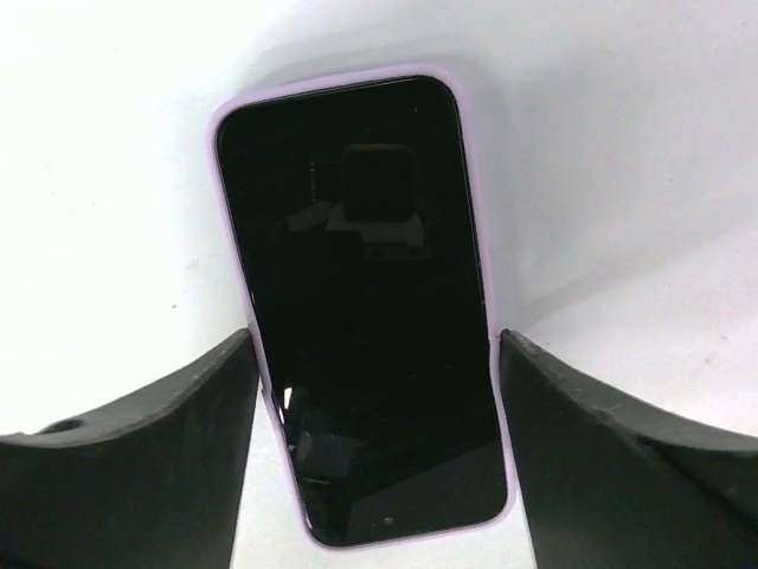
fingertip-to-phone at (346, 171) lateral offset: 1 cm left
viewer distance to the phone: 13 cm
